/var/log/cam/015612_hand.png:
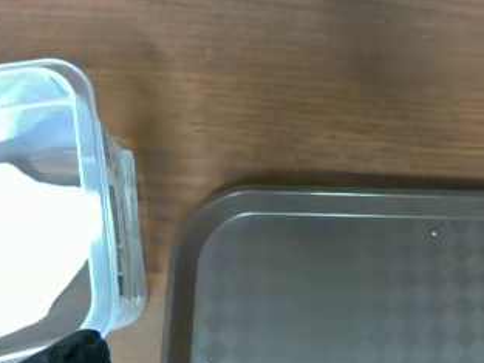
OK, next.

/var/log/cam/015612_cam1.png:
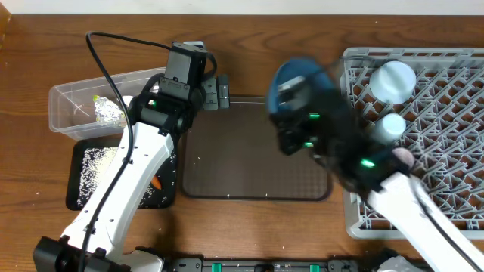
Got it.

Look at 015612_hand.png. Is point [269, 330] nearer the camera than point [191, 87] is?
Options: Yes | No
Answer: Yes
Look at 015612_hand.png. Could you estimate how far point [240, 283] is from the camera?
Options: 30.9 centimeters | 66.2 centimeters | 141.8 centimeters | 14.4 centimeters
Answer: 30.9 centimeters
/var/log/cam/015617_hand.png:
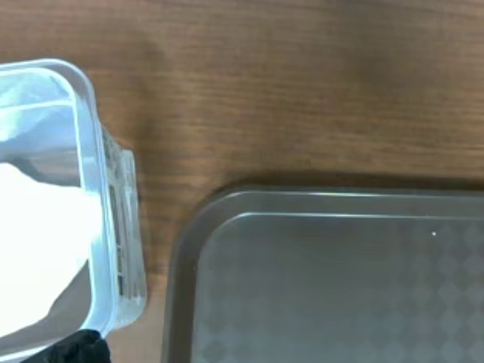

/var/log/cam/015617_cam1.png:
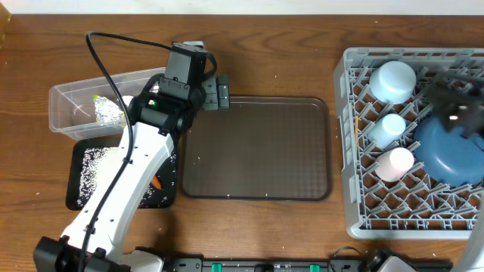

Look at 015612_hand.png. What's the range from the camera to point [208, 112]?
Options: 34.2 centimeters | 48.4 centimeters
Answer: 34.2 centimeters
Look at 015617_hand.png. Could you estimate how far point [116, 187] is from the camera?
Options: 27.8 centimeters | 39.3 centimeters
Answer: 27.8 centimeters
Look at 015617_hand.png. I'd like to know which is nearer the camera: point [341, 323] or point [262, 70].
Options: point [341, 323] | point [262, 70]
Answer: point [341, 323]
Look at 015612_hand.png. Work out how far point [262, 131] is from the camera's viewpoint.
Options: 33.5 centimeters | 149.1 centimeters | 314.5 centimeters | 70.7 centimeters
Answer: 33.5 centimeters
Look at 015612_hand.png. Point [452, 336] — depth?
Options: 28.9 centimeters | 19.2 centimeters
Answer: 28.9 centimeters
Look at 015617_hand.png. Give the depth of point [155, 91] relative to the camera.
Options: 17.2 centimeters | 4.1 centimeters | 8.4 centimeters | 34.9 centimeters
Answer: 34.9 centimeters
